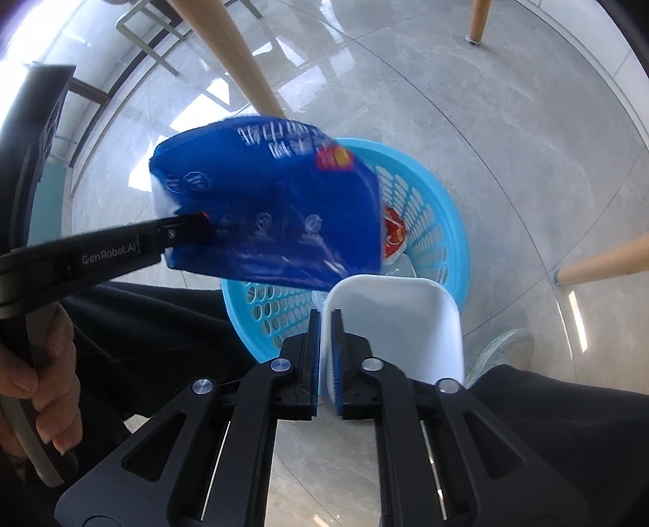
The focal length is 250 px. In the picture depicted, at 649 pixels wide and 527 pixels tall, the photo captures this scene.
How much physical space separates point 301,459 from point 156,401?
1.507ft

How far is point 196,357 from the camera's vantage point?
0.307 m

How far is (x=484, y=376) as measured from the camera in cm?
32.3

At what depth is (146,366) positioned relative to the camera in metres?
0.225

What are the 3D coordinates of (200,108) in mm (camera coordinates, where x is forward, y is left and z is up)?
(674, 421, 512)

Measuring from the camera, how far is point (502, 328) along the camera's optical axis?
38.4cm

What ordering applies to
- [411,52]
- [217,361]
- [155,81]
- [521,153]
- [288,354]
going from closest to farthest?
[288,354]
[217,361]
[521,153]
[411,52]
[155,81]

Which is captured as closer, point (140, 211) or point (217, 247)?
point (217, 247)

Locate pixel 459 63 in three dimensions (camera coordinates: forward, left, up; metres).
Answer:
(0.426, -0.355, 0.501)

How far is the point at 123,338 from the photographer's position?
21.0cm

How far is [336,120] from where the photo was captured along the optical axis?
519mm

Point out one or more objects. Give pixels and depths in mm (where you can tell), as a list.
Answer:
- light blue slotted basket (430, 226): 265 mm
- red wrapper (394, 237): 366 mm
- white plastic cup (400, 323)

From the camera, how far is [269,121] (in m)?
0.110

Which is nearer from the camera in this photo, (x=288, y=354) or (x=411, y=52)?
(x=288, y=354)

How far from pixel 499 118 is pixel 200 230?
0.621 m

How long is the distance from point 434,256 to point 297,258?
20.1cm

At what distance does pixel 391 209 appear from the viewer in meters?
0.356

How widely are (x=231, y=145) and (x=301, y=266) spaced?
0.078 meters
